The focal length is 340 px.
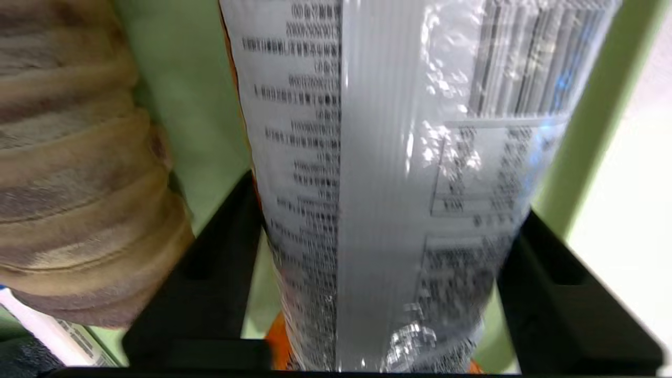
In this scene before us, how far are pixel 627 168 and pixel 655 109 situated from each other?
2.4 cm

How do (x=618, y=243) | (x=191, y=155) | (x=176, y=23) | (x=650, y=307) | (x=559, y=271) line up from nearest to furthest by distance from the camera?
(x=559, y=271)
(x=176, y=23)
(x=191, y=155)
(x=618, y=243)
(x=650, y=307)

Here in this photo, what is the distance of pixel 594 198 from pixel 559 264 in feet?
0.27

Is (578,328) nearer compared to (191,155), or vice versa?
(578,328)

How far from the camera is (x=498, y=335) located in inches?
7.54

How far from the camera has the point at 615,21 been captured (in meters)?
0.11

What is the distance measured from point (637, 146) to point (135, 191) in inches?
7.15

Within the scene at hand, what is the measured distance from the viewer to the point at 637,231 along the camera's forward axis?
155 mm

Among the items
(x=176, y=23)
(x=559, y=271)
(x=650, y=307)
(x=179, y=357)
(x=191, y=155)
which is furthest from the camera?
(x=650, y=307)

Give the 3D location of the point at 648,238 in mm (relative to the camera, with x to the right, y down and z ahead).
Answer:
(143, 21, 157)

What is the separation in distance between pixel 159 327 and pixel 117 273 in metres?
0.05

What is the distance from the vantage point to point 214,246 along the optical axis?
0.09 meters

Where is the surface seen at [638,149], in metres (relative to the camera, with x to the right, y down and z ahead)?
(0.118, -0.017, 0.133)

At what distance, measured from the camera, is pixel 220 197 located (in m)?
0.14

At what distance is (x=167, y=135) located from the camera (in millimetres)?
125

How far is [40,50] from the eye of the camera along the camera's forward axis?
0.258ft

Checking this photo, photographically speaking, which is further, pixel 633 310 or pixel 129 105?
pixel 633 310

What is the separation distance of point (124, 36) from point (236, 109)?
39 mm

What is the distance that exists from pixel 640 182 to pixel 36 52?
0.21 m

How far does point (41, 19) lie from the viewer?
78 mm

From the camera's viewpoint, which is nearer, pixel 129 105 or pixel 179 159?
pixel 129 105

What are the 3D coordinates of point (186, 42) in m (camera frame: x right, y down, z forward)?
(-0.049, -0.049, 0.109)

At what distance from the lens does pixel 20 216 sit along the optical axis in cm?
8.5
